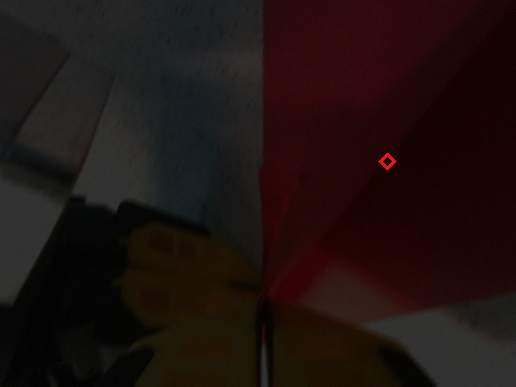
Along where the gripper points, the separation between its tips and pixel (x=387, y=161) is 1.5 cm.
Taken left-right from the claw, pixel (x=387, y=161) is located 3.4 cm to the right.
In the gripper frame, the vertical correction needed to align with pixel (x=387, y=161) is 4.2 cm up.
